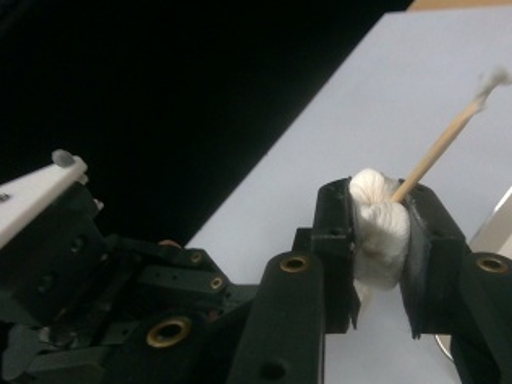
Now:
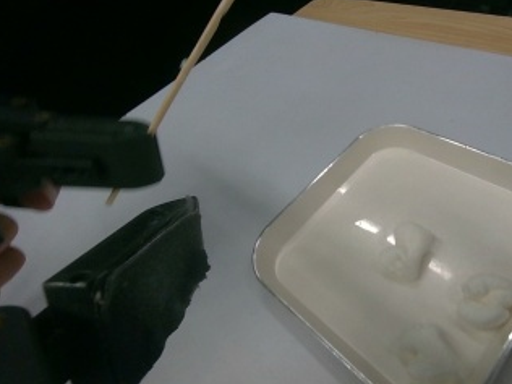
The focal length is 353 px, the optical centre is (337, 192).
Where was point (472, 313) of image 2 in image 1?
out of view
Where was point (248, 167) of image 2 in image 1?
hidden
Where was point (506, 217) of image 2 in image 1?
out of view
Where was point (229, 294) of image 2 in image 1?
[408, 356]
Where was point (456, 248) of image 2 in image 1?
out of view
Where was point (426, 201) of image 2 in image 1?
out of view
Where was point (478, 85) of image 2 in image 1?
out of view
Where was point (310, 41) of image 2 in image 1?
[438, 36]
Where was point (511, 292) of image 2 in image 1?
out of view
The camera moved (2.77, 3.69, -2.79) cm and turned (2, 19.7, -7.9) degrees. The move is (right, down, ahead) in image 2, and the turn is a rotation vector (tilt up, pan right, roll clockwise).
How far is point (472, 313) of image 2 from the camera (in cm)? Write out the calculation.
Same point in image 1: out of view, so can't triangulate
Depth ≈ 17.9 cm
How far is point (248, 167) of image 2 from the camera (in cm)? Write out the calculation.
Same point in image 1: hidden, so can't triangulate
Depth ≈ 30.3 cm
